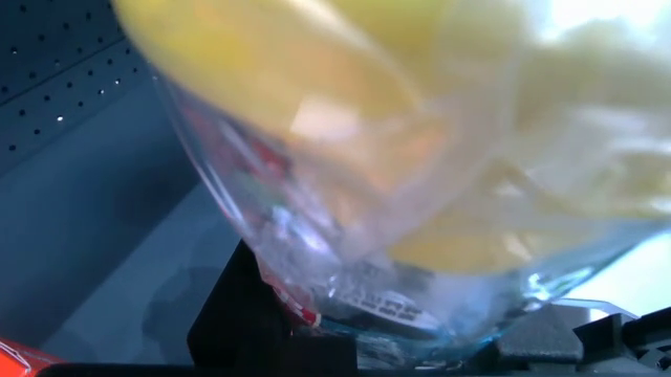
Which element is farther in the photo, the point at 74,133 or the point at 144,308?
the point at 74,133

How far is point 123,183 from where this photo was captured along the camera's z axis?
32.3cm

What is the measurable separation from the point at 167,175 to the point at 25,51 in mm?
150

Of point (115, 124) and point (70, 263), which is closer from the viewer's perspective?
point (70, 263)

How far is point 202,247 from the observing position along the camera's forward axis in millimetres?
296

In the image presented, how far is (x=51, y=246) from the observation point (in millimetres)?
279

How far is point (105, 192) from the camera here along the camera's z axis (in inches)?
12.41

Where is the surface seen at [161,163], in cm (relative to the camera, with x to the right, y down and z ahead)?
(-16.8, -3.0, 34.4)

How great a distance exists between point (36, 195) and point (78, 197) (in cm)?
3.4

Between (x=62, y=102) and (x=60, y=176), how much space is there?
0.076m

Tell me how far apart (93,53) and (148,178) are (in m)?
0.142

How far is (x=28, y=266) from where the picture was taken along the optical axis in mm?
267

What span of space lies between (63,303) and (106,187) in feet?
0.353

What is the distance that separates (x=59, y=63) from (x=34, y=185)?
4.55 inches

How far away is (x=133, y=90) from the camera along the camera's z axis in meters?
0.401

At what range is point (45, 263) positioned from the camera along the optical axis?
27.0 centimetres

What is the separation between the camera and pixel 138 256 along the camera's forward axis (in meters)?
0.283

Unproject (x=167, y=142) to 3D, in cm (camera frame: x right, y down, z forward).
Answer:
(-17.2, -5.4, 36.2)

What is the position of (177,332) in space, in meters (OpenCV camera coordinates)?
(-0.112, 0.100, 0.253)

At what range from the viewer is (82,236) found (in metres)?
0.288

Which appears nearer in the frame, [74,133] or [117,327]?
[117,327]
